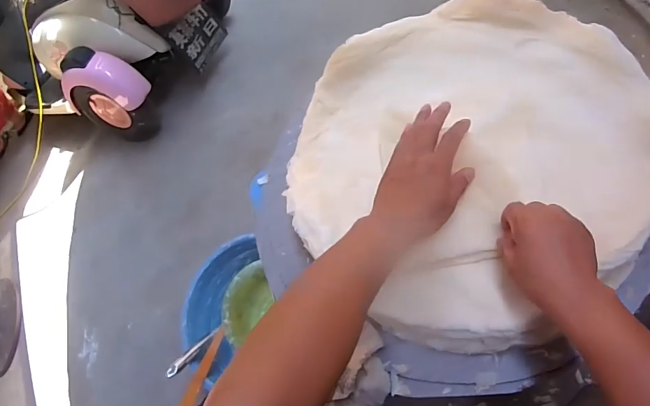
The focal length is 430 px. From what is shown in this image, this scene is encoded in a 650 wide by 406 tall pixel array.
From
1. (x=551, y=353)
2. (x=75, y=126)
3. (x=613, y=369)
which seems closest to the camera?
(x=613, y=369)

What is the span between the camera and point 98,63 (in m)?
1.205

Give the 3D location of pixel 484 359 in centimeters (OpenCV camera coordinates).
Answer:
(17.6, 18.3, 44.7)

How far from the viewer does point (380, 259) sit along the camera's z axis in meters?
0.406

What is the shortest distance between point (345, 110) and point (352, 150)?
2.63 inches

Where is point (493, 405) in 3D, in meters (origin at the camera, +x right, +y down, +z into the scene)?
(0.300, 0.388, 0.702)

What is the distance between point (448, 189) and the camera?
446 millimetres

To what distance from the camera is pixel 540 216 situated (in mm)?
374

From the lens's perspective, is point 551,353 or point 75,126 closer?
point 551,353

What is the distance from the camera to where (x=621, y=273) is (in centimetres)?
39.7

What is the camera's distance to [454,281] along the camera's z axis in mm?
444

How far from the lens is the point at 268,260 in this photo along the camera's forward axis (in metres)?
0.625

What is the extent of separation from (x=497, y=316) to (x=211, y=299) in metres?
0.671

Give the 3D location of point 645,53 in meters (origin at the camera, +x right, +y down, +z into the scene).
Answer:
(0.935, -0.471, 0.973)

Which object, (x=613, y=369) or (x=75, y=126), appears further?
(x=75, y=126)

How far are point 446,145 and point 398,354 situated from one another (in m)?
0.254

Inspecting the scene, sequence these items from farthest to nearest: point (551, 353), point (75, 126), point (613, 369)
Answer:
point (75, 126) > point (551, 353) > point (613, 369)

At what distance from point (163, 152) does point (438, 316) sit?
3.974 ft

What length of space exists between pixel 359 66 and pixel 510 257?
37.5 centimetres

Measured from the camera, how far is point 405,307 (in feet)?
1.508

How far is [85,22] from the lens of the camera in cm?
120.0

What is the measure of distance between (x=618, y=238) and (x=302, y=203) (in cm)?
37.5
